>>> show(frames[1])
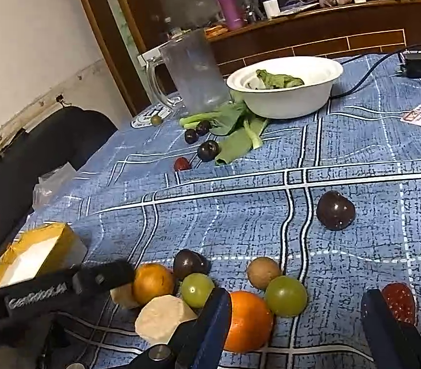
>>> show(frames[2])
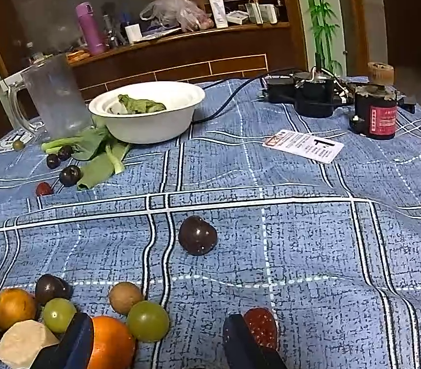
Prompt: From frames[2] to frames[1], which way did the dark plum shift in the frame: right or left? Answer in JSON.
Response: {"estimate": "right"}

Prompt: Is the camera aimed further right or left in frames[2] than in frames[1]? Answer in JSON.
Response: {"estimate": "right"}

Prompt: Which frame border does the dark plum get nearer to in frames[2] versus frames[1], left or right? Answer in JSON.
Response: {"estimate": "left"}

